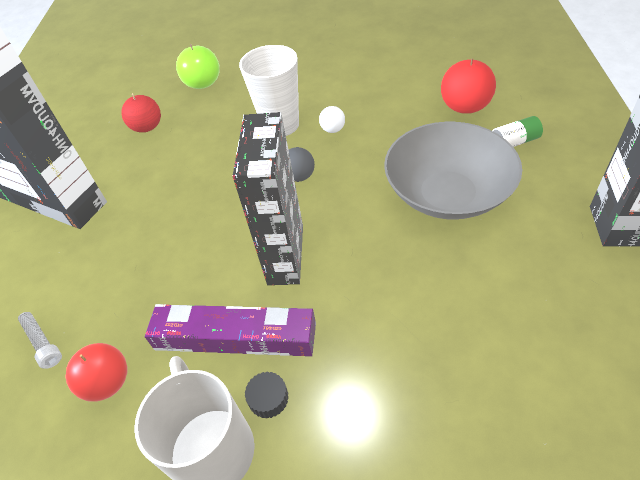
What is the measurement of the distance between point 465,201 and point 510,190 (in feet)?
0.21

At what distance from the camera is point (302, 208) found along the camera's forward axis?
703mm

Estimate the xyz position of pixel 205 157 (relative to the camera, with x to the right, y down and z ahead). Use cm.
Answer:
(-17.6, -12.7, 79.1)

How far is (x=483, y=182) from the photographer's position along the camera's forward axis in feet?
2.27

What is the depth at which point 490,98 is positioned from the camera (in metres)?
0.76

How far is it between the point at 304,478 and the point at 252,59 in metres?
0.57

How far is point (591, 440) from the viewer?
1.574ft

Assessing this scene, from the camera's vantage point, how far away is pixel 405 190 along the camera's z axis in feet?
2.25

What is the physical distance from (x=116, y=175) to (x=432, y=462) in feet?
1.97

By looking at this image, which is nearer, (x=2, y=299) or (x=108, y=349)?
(x=108, y=349)

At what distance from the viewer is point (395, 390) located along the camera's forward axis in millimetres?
529

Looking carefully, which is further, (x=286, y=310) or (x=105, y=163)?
(x=105, y=163)

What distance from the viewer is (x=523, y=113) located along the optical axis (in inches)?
30.76

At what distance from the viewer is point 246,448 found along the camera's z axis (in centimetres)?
47.8

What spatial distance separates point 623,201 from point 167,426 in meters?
0.53

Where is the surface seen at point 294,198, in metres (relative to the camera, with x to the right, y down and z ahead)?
(-0.030, -0.049, 0.610)

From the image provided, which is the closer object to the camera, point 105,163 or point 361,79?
point 105,163
